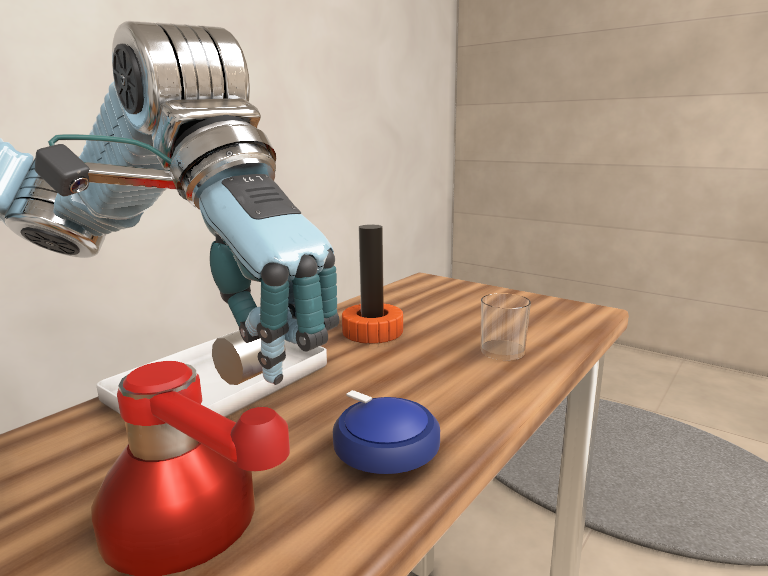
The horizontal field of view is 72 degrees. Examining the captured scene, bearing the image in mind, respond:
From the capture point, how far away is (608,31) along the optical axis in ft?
7.893

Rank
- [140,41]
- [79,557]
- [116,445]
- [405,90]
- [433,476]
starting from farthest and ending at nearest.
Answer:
[405,90] > [116,445] > [433,476] > [79,557] > [140,41]

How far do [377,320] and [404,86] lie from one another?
6.832ft

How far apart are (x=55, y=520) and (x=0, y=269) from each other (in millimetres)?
1212

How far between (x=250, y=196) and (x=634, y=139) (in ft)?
8.395

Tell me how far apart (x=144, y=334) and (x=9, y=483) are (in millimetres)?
1315

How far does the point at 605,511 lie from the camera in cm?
151.7

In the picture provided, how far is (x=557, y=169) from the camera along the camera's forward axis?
269.8cm

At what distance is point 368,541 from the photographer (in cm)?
41.5

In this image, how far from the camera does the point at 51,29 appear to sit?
1378 mm

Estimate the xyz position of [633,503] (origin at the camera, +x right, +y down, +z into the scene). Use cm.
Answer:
(73.4, 63.4, 154.8)

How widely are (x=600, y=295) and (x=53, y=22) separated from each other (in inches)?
98.63

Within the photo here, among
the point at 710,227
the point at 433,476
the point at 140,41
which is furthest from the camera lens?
the point at 710,227

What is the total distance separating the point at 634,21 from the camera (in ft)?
7.657

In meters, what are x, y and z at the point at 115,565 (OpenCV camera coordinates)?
(-0.199, 0.206, 0.390)

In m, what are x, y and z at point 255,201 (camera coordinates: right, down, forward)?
(-0.074, -0.050, 0.302)

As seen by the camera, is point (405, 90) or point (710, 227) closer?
point (710, 227)

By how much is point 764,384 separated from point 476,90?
1.972 meters

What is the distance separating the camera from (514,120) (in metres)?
2.774

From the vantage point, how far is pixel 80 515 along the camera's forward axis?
0.448 meters

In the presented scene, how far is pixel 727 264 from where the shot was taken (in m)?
2.339

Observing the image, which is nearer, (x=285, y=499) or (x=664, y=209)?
(x=285, y=499)

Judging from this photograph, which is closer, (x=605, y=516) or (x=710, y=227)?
(x=605, y=516)
